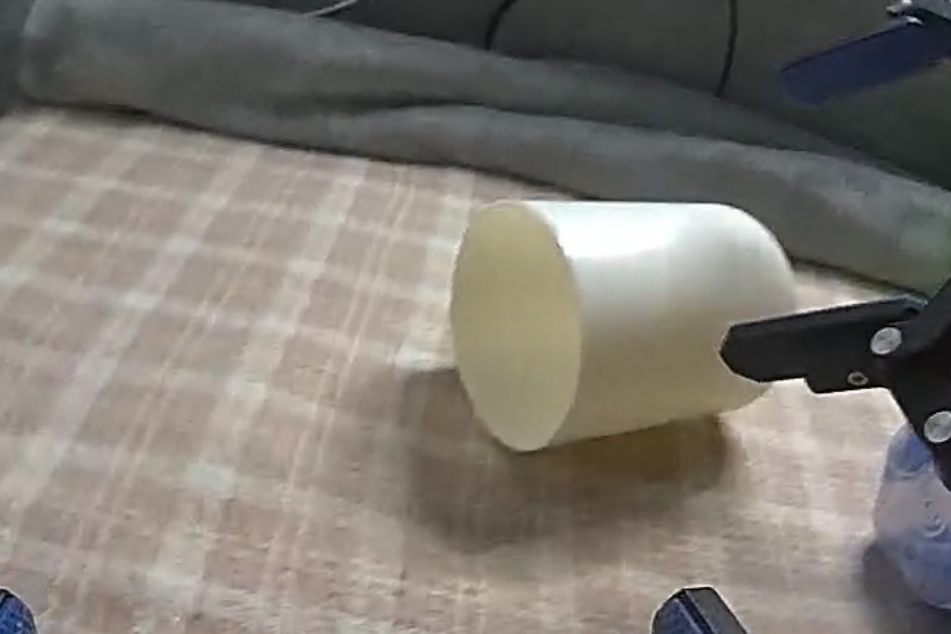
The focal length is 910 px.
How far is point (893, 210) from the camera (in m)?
0.382
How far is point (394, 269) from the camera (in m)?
0.340
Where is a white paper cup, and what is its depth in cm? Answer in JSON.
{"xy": [593, 316], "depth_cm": 22.9}
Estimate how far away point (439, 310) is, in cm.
32.3
